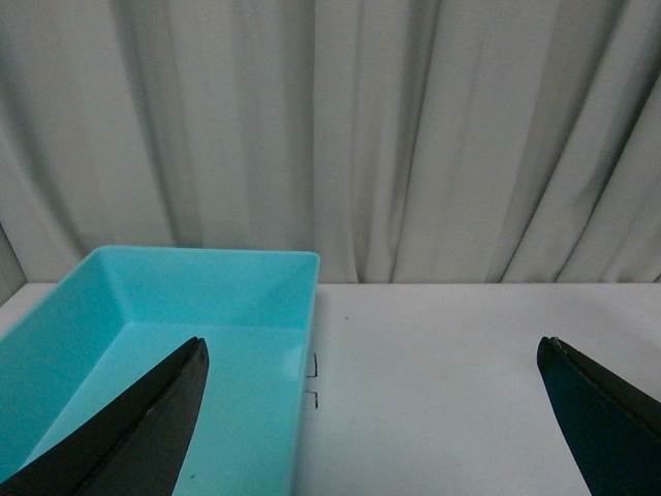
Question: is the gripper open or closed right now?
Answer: It's open, with the two fingers well apart.

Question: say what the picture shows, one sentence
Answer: An empty teal bin sits on the left of a white surface in front of a pale grey curtain, with two black gripper fingers at the bottom of the view.

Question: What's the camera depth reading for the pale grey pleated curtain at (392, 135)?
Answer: 0.448m

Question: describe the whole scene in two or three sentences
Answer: A white surface runs across the view with a pale grey curtain hanging behind it. An empty teal bin stands on the left, and the right side of the surface is clear. Two black gripper fingers reach in from the lower left and lower right.

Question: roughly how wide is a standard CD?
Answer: A standard CD is about 12 cm across.

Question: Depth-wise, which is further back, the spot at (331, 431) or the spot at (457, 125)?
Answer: the spot at (457, 125)

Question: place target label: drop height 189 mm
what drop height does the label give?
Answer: The label gives a drop height of 189 mm.

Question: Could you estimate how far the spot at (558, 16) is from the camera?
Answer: 0.391m

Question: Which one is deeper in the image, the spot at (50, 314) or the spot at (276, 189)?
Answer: the spot at (276, 189)

